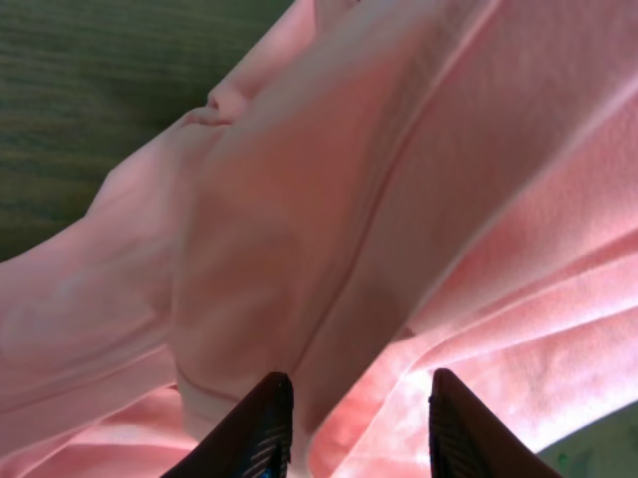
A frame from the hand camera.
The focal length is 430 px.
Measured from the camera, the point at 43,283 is 18.8 cm away.
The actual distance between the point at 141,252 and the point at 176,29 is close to 13.3 cm.
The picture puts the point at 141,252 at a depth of 20.4 cm.
